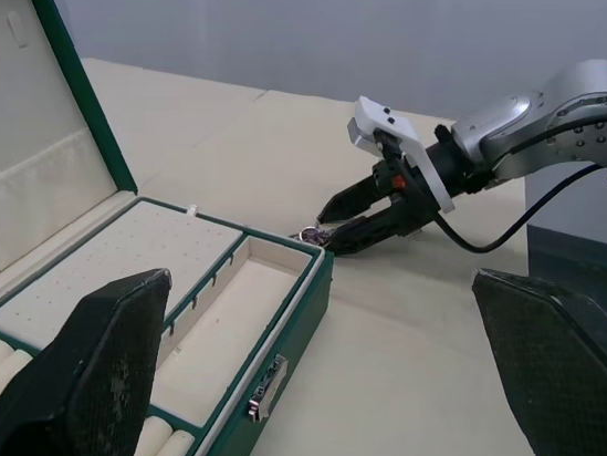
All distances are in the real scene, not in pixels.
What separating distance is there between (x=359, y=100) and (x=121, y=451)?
297 mm

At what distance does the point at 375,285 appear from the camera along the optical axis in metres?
0.36

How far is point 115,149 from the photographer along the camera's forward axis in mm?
333

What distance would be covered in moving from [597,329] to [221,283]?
0.777 ft

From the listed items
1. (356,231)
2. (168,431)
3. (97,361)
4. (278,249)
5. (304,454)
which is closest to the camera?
(97,361)

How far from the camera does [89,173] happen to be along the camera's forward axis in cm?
32.1

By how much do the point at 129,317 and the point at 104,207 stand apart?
283 mm

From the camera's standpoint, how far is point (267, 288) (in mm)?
290

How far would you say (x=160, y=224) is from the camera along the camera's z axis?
315mm

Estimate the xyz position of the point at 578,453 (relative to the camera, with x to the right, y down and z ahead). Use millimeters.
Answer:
(43, 35, 68)

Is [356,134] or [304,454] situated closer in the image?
[304,454]

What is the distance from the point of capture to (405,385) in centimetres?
28.8

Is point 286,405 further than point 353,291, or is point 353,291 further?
point 353,291

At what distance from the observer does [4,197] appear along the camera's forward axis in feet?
0.87

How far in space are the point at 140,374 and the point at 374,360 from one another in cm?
24.6

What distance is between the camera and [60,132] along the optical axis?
0.30m

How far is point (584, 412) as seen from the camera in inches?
2.62

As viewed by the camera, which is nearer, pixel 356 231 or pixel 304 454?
pixel 304 454

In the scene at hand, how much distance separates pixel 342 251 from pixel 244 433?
19.3cm

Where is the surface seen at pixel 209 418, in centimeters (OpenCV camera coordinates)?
(-4.3, 8.7, 19.4)

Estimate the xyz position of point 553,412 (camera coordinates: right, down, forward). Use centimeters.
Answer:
(4.2, 3.1, 7.3)

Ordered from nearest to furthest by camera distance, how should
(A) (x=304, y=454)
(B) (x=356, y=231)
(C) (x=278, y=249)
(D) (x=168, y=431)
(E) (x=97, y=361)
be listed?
(E) (x=97, y=361), (D) (x=168, y=431), (A) (x=304, y=454), (C) (x=278, y=249), (B) (x=356, y=231)

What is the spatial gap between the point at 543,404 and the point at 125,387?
7.3 centimetres
